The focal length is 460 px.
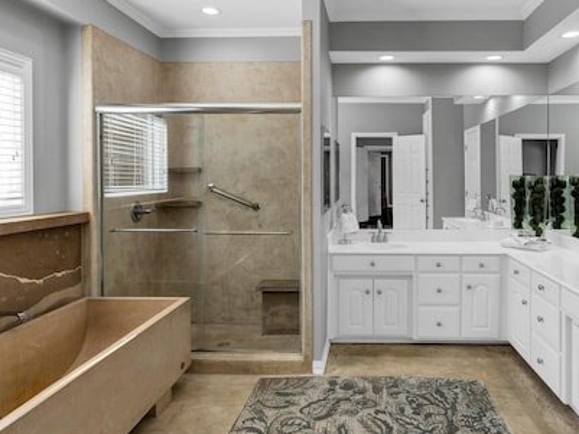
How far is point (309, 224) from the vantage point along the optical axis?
309cm

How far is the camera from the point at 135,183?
343 cm

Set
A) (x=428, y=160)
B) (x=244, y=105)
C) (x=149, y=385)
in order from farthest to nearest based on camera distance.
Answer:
1. (x=428, y=160)
2. (x=244, y=105)
3. (x=149, y=385)

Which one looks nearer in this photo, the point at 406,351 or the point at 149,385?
the point at 149,385

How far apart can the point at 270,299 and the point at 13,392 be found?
5.16ft

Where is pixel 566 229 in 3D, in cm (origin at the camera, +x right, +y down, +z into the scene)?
(206, 10, 323)

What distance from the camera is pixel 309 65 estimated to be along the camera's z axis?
300 cm

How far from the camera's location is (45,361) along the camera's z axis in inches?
111

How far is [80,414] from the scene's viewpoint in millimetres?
2004

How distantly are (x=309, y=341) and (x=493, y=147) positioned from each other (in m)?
2.12

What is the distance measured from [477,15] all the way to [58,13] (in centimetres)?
285

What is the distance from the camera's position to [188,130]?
3317 mm

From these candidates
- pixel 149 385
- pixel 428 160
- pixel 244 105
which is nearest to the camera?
pixel 149 385

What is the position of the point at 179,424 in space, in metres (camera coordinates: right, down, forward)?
(-0.58, 1.12, 2.71)

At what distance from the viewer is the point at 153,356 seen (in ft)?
8.68

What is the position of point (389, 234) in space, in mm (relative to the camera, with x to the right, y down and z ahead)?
(866, 146, 3931)

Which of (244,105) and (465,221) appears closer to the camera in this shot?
(244,105)

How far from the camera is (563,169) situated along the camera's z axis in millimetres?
3120

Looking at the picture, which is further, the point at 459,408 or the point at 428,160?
the point at 428,160

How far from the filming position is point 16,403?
8.51 feet

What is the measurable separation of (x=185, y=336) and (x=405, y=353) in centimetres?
157

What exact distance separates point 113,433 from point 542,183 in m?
3.18

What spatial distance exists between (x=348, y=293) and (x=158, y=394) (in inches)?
58.1
